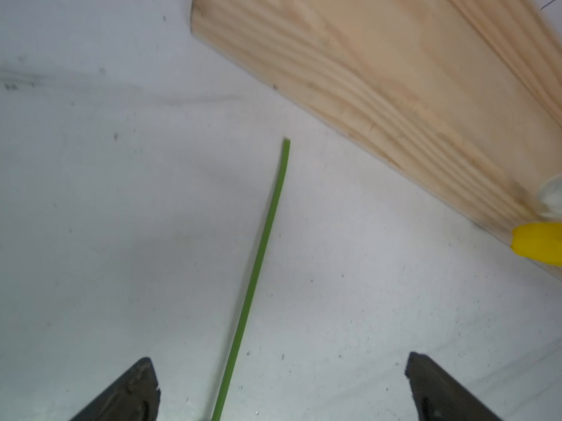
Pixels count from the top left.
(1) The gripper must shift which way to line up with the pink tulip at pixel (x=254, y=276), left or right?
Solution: Relative to the end effector, the pink tulip at pixel (x=254, y=276) falls on the left.
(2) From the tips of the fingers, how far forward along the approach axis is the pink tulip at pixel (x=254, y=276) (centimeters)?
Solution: Along the gripper's pointing direction, the pink tulip at pixel (x=254, y=276) lies ahead of the fingertips by 7.2 cm.
